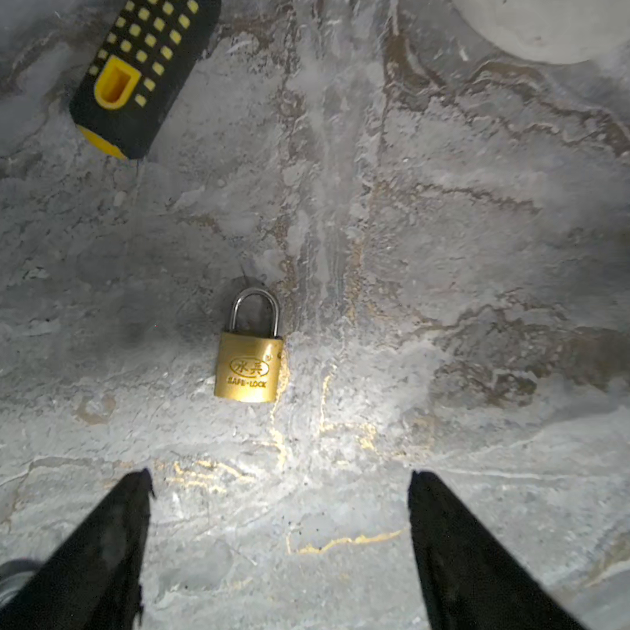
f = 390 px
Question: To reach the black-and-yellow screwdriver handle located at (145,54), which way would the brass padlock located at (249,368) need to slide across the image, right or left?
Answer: Left

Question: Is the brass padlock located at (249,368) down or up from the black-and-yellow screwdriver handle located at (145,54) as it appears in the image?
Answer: Down

